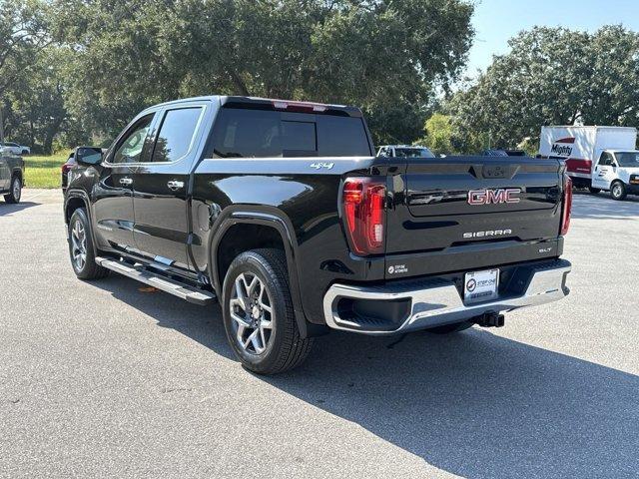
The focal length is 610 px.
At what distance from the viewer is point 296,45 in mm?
20000

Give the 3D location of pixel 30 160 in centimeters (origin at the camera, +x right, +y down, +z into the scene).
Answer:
(-2217, -609, 4672)

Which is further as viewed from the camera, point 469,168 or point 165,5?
point 165,5

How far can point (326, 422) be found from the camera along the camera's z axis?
11.9ft

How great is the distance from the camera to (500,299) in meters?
4.04

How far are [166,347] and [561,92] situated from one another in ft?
116

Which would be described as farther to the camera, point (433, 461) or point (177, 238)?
point (177, 238)

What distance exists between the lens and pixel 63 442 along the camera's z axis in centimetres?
330

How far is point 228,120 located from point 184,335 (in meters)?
1.86

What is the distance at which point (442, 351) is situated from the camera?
494 cm

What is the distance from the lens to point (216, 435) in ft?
11.3

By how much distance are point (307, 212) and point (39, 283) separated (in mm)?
4532

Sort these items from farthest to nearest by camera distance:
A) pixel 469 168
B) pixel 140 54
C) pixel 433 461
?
1. pixel 140 54
2. pixel 469 168
3. pixel 433 461

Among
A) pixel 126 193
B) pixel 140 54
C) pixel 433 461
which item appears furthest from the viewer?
pixel 140 54

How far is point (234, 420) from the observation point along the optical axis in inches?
143

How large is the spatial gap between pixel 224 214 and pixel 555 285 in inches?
95.3

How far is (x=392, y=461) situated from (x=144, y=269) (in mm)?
3397

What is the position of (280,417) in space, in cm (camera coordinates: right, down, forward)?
(-24, 108, 369)

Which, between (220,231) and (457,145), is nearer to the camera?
(220,231)

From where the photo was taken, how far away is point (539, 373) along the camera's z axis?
4.48m

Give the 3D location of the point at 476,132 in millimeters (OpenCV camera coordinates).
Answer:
(10369, -7077, 40156)

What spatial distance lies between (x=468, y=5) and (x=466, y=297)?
22072 mm

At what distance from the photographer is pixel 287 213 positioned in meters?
3.91
